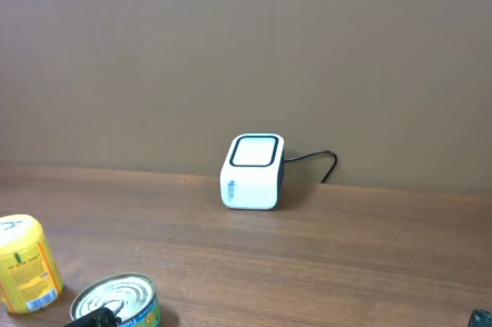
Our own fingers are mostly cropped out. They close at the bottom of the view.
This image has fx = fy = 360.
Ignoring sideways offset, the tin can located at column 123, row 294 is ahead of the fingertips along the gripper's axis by 19.7cm.
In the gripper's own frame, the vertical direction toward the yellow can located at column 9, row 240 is down.
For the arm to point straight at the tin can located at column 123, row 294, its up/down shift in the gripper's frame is 15.7cm down.
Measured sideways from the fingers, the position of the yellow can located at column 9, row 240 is 26.7cm to the left.
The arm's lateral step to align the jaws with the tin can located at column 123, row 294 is 16.1cm to the left.
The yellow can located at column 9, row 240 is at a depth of 33.7cm.
